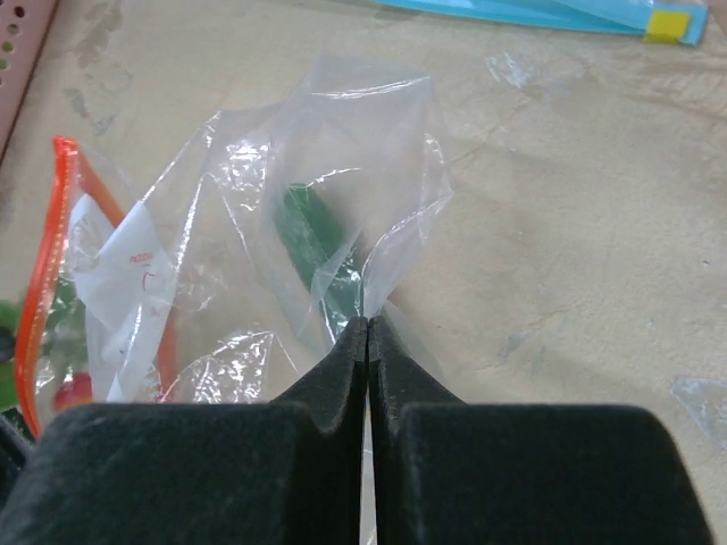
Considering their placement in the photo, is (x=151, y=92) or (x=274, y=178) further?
(x=151, y=92)

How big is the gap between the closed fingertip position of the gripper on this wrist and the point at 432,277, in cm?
8.7

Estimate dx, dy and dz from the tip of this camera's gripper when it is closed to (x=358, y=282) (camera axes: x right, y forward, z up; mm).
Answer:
(-5, 66, 14)

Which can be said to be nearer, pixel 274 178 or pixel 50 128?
pixel 274 178

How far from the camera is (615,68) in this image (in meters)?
0.198

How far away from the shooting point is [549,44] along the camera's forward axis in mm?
210

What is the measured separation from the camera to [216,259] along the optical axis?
0.276 metres

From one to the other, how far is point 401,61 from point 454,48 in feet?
0.097

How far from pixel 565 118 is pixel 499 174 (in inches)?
1.50

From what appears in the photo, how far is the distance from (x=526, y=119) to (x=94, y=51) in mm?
343

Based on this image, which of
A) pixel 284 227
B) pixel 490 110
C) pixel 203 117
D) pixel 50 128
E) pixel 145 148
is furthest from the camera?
pixel 50 128

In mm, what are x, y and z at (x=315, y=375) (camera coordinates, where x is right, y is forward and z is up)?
(-12, 94, -20)

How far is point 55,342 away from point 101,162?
17.6 cm

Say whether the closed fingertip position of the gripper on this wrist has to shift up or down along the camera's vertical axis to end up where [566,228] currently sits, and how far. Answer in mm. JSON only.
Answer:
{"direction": "up", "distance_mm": 39}

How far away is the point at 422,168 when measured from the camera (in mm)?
232

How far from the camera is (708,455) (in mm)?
178

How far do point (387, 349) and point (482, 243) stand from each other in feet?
0.411

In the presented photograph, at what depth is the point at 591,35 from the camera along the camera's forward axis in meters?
0.203

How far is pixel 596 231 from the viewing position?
199 mm

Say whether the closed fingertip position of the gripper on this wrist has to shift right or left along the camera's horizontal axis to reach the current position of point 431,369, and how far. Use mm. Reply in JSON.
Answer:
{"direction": "right", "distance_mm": 32}

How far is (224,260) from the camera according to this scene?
0.899ft

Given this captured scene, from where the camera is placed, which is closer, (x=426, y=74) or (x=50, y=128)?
(x=426, y=74)

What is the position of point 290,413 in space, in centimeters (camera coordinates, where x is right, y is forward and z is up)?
(-0.6, 3.5, -1.1)

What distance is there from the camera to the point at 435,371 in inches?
8.91

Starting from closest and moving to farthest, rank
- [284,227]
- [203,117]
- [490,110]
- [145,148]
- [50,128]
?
1. [490,110]
2. [284,227]
3. [203,117]
4. [145,148]
5. [50,128]

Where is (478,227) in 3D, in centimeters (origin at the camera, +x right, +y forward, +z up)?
(5.3, 22.0, 2.5)

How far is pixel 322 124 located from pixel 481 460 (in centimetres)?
25.1
